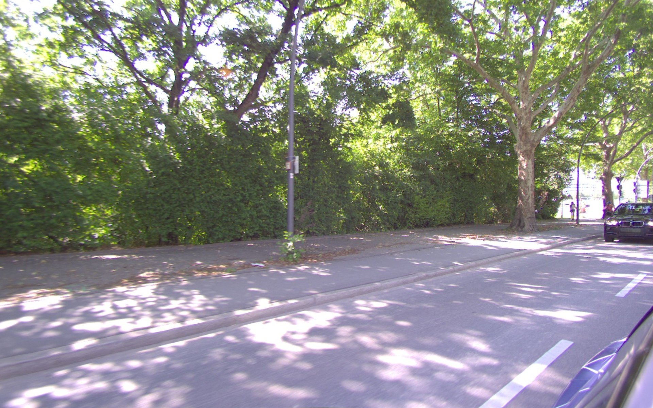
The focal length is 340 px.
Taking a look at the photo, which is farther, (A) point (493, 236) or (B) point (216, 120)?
(A) point (493, 236)

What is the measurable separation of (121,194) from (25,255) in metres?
2.27

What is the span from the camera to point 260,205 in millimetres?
11384

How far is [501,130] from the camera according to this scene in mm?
23113

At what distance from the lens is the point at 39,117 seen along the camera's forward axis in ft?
24.1

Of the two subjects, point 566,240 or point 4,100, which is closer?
point 4,100

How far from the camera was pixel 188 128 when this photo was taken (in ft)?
32.9

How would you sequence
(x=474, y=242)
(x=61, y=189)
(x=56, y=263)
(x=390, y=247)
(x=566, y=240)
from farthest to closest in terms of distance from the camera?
(x=566, y=240) → (x=474, y=242) → (x=390, y=247) → (x=61, y=189) → (x=56, y=263)

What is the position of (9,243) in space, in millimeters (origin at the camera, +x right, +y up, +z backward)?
(-7295, -970, -7886)

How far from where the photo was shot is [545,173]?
27.4 m

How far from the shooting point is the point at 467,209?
803 inches

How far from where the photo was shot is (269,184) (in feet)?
36.8

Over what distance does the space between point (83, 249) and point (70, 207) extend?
4.30ft

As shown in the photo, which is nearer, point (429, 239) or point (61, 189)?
point (61, 189)

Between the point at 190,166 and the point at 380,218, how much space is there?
8973 mm

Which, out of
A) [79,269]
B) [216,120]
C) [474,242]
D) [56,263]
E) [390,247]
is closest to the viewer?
[79,269]

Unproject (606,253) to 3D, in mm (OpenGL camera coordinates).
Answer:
(8989, -1622, -10679)

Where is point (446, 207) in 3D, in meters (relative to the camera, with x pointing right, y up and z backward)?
(6.83, -0.39, -18.58)

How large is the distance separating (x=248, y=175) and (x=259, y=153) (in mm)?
793

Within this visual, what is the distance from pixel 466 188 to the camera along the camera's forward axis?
1940 cm

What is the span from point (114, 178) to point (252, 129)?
4.13 metres

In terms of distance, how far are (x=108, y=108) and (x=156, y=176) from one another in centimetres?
190

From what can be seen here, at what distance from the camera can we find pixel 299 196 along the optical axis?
41.7ft
